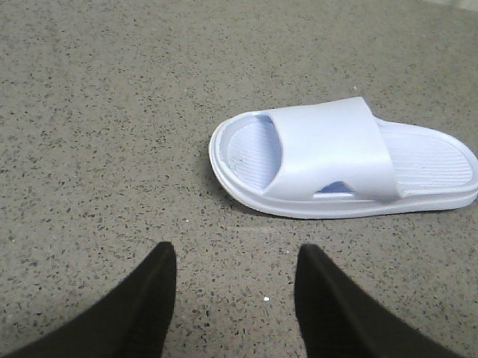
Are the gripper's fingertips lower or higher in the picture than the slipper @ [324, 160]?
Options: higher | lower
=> lower
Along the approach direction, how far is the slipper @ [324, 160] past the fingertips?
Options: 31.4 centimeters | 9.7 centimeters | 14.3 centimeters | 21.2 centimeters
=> 14.3 centimeters
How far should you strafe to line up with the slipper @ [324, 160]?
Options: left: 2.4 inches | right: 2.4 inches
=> right: 2.4 inches
